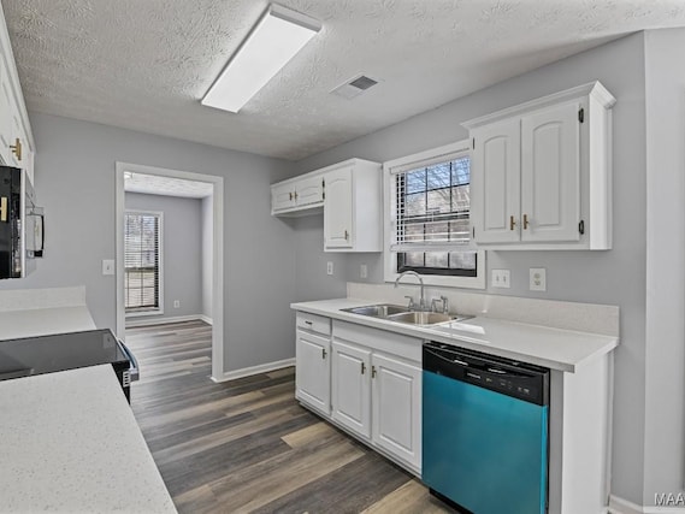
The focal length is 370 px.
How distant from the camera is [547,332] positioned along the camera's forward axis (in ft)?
6.49

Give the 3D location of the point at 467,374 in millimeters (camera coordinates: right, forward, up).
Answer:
(611, 1804, -575)

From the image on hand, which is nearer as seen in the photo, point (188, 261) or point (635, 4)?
point (635, 4)

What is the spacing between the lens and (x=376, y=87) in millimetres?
2445

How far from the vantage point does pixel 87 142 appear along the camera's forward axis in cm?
307

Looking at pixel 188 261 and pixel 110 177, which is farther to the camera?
pixel 188 261

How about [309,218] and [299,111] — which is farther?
[309,218]

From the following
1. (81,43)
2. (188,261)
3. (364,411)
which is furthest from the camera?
(188,261)

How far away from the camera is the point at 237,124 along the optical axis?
124 inches

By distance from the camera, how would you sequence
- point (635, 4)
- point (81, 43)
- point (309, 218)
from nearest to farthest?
point (635, 4) → point (81, 43) → point (309, 218)

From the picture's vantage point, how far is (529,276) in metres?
2.21

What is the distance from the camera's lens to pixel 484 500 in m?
1.74

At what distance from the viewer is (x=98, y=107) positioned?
2.79m

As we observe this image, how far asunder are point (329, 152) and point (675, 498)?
3.53 metres

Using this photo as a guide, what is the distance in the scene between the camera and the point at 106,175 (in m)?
3.15

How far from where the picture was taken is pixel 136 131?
3299 mm

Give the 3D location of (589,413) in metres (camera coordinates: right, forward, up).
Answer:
(1.14, 1.70, -0.72)

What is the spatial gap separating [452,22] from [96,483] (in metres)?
2.11

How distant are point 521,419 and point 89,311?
320 cm

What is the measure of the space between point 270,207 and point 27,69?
2.27 metres

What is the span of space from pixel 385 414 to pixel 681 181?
6.49 ft

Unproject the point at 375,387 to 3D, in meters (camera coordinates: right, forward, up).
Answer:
(0.21, 2.38, -0.84)

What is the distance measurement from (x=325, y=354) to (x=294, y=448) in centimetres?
66
